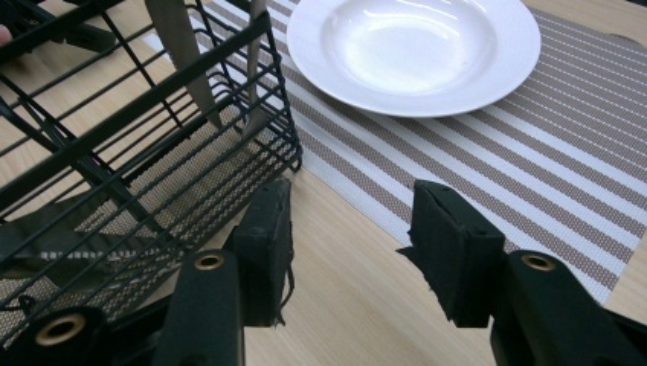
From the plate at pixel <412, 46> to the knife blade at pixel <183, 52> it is 21 centimeters.
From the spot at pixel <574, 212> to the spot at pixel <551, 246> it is 3 centimeters.
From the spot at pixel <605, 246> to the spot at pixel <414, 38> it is 23 centimeters.
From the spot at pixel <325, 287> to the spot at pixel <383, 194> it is 8 centimeters.
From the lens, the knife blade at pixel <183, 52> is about 20 centimeters away.
